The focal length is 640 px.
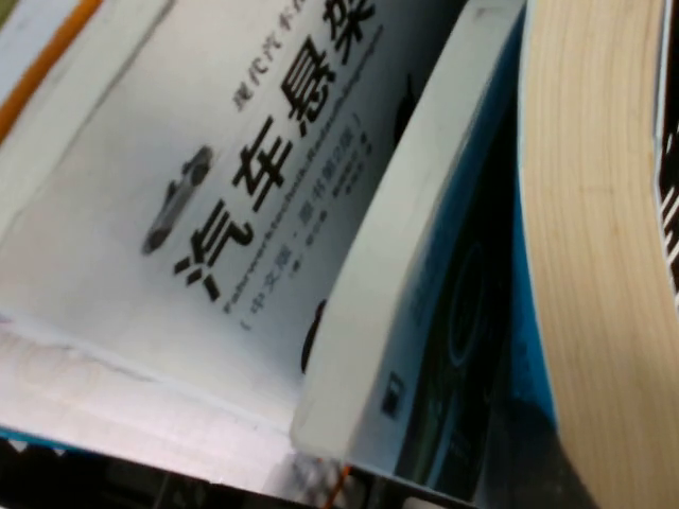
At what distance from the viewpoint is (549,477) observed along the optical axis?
0.09 meters
